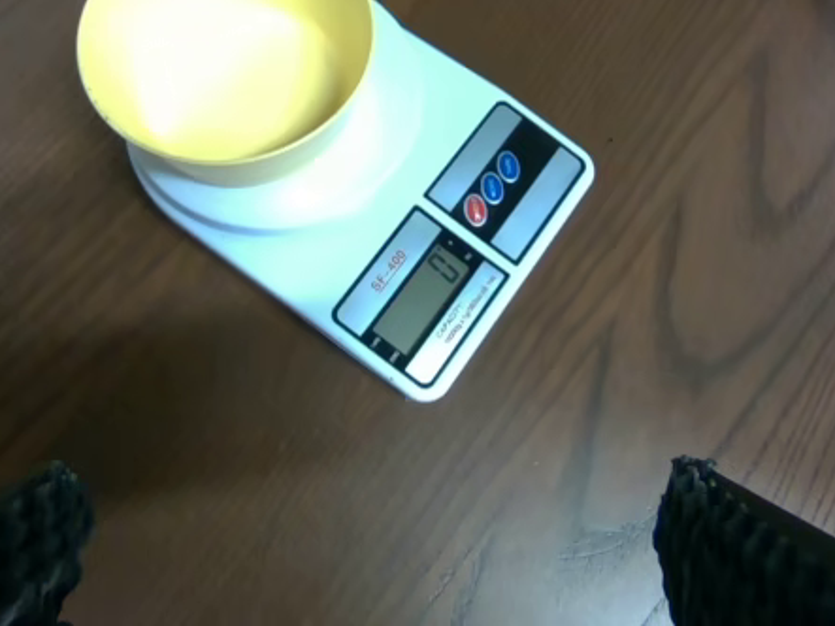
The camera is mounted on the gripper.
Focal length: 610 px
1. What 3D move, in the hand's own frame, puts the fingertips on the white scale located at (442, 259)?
right by 2.9 cm, down by 4.2 cm and forward by 19.1 cm
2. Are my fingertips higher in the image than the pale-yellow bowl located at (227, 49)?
no
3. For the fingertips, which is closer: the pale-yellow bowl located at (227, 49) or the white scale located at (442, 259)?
the white scale
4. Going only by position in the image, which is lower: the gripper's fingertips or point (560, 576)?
point (560, 576)
